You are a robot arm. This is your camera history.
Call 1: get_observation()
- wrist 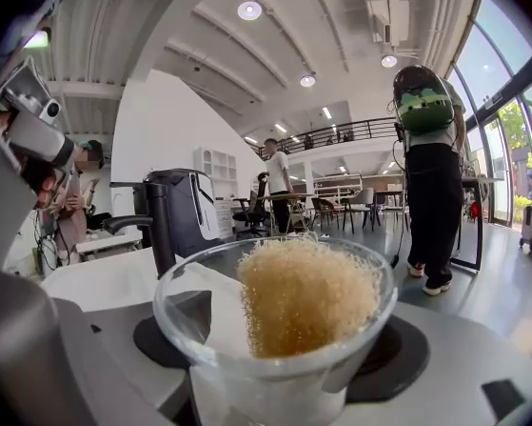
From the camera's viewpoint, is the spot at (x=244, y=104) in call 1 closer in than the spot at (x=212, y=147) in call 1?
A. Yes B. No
B
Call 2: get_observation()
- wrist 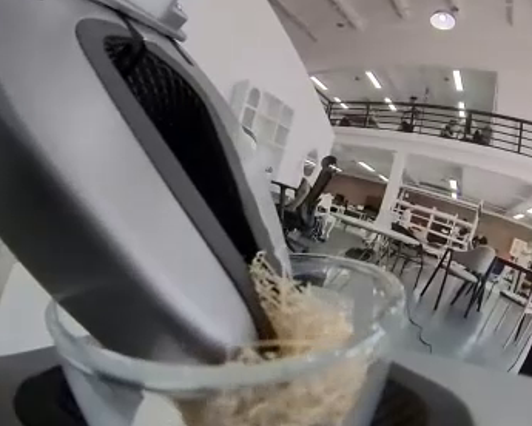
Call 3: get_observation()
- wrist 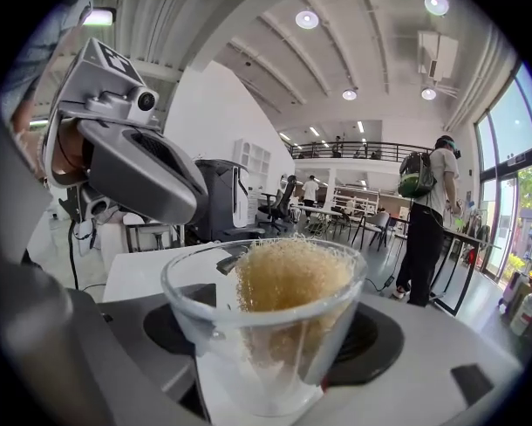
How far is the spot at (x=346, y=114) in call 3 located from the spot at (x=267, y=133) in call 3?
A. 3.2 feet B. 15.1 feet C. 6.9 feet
B
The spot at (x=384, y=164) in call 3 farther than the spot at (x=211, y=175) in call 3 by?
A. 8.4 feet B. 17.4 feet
A
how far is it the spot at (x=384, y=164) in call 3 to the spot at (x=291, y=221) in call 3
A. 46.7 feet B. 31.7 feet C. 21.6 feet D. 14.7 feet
D
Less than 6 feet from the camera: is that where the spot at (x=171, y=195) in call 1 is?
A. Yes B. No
A
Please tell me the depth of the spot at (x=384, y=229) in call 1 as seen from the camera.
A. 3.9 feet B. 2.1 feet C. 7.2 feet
C
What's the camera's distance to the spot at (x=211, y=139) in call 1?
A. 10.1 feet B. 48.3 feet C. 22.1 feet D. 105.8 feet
A
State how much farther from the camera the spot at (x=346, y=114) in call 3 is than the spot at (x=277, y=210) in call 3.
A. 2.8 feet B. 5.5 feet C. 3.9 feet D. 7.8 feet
D
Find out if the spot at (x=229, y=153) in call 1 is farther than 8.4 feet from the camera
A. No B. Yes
B
